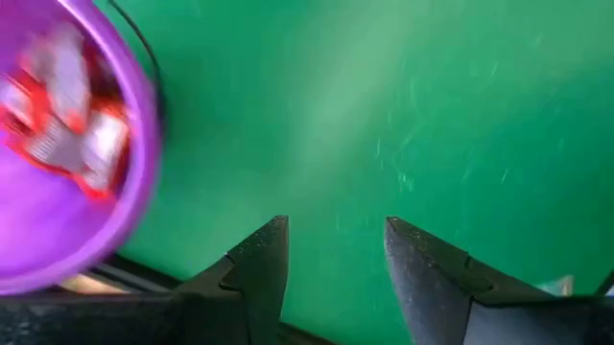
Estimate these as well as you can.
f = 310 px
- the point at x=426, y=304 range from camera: 8 cm
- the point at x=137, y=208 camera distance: 17 cm
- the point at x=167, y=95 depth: 27 cm
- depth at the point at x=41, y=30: 21 cm
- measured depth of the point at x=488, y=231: 36 cm
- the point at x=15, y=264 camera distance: 17 cm
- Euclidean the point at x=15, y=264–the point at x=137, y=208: 8 cm
